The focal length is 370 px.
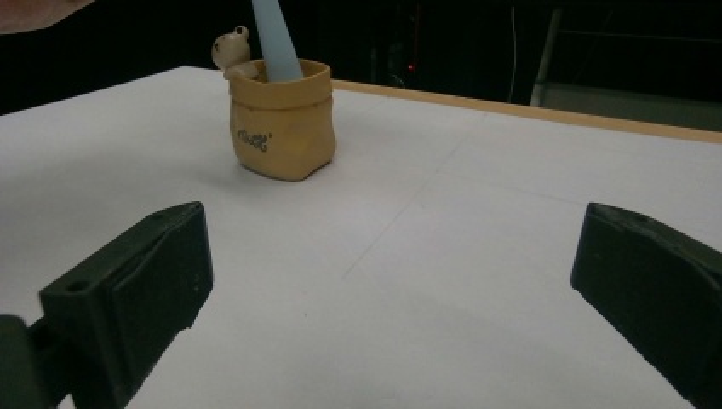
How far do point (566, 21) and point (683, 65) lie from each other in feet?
1.33

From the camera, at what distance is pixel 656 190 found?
10.20 inches

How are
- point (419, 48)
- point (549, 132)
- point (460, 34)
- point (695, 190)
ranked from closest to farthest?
1. point (695, 190)
2. point (549, 132)
3. point (460, 34)
4. point (419, 48)

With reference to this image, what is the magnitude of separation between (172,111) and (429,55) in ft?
5.05

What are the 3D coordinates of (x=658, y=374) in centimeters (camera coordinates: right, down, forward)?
(12.0, 6.9, 14.8)

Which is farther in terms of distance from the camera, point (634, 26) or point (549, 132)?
point (634, 26)

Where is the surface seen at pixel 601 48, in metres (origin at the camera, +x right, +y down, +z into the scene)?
(0.880, -0.566, 1.336)

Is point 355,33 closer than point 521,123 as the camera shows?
No

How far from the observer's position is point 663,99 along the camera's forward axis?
50.79 inches

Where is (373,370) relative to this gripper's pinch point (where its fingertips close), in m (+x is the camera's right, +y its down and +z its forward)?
(-0.003, 0.063, 0.041)

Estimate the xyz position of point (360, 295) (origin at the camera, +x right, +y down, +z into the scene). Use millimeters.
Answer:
(0, 46, 188)

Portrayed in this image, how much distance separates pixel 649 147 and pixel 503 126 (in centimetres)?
12.1

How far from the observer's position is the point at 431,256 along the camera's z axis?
21.0cm

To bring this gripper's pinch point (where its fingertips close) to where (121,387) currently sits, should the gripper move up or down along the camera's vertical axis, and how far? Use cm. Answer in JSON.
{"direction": "down", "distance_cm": 2.2}

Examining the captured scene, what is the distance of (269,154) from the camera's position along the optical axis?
274mm

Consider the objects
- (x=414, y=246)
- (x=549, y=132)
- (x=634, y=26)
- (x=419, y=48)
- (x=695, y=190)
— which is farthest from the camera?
(x=419, y=48)

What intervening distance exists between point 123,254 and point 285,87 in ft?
0.67

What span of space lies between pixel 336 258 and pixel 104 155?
0.873 feet

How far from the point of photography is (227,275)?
203mm

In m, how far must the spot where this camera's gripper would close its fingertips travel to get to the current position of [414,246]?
0.11

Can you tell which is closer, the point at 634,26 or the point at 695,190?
the point at 695,190

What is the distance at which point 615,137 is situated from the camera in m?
0.34

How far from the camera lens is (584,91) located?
1412 millimetres

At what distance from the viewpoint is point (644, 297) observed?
0.07 m

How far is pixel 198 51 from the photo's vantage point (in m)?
1.32

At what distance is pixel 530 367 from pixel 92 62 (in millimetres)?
1273

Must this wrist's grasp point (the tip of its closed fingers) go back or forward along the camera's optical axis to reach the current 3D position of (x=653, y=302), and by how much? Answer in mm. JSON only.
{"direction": "back", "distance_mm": 41}
